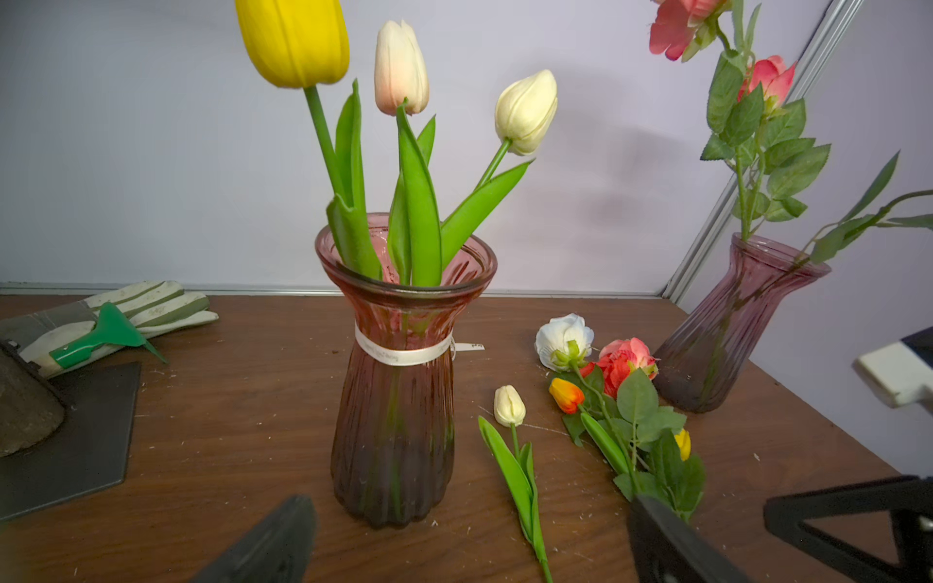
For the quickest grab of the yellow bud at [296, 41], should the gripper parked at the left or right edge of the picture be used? Left
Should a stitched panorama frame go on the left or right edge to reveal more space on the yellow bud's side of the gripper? Left
